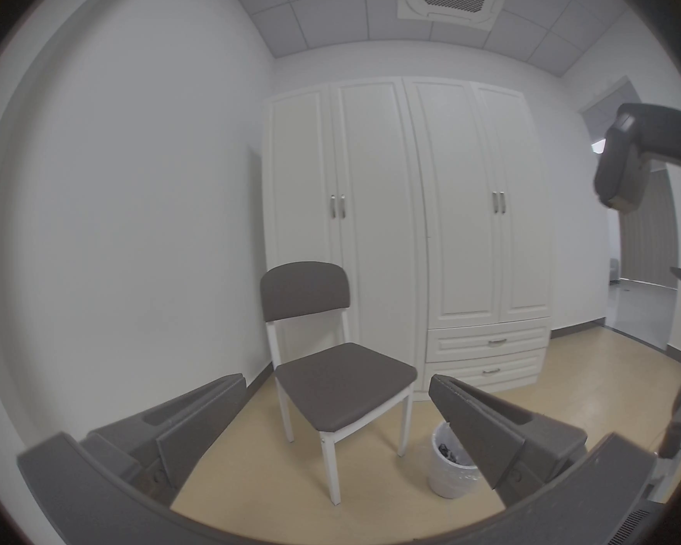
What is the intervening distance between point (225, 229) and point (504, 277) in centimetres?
147.1

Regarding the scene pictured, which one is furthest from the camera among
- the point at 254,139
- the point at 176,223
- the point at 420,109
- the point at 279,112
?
the point at 254,139

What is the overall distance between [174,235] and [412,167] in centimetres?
108.3

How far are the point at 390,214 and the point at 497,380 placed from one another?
3.635 feet

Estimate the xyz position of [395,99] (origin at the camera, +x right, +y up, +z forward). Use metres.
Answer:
(0.292, 0.898, 0.833)

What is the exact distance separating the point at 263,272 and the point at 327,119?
1.032 meters

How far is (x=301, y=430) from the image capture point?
803 millimetres

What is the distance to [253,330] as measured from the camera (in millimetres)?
1181

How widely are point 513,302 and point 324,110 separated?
140.4 centimetres

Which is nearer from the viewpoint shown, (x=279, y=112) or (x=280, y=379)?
(x=280, y=379)

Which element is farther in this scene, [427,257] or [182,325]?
[427,257]

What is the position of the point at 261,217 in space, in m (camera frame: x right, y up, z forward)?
(-0.567, 0.402, 1.364)

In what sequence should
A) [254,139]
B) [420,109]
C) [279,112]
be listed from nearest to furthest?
[420,109]
[279,112]
[254,139]

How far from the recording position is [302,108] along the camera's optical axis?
90.5cm

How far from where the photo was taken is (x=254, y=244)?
1275 mm

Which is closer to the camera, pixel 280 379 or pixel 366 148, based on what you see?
pixel 280 379

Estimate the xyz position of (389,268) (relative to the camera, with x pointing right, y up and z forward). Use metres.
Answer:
(0.229, 0.021, 0.922)

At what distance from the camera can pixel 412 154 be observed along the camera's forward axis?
855 mm

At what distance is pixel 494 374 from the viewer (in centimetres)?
87.8

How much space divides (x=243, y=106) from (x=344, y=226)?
1167mm

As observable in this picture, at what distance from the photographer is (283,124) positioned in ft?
3.042

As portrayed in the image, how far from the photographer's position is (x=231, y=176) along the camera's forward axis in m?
1.017

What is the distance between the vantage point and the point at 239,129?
3.461ft
